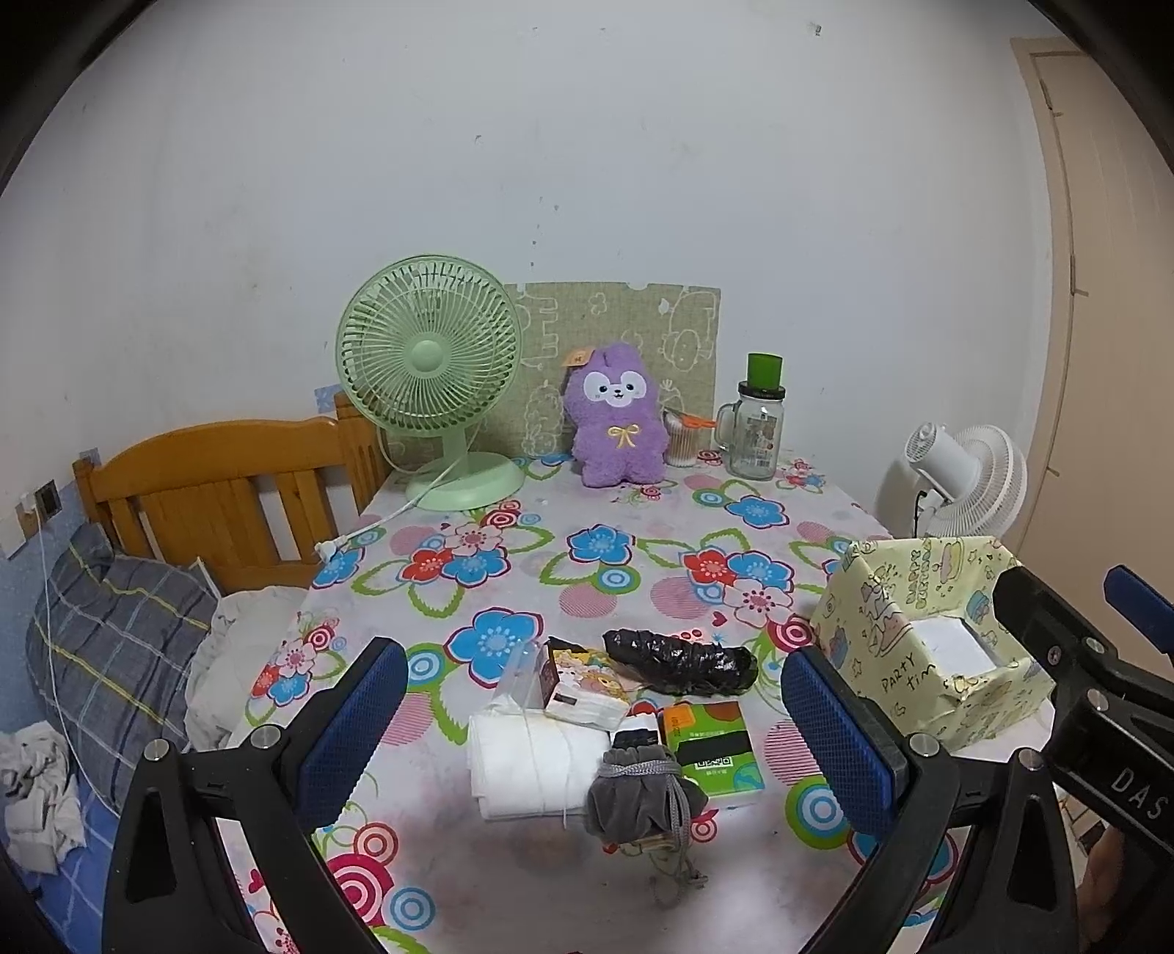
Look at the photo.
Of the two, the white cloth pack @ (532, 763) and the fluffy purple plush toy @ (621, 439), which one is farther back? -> Looks like the fluffy purple plush toy.
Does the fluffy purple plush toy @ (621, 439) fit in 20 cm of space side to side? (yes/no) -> yes
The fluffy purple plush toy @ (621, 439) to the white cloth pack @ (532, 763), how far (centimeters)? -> Roughly 46.4 cm in a straight line.
